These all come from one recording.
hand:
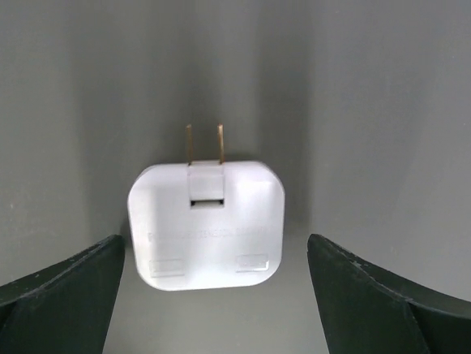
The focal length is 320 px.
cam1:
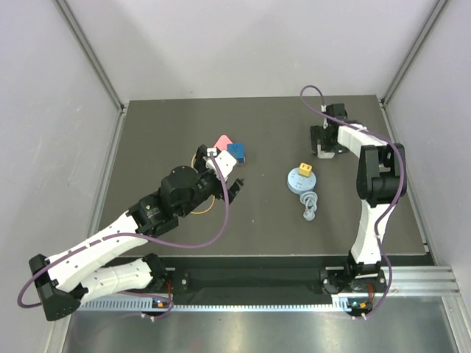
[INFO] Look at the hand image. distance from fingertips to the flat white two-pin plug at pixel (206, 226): 1.7 cm.
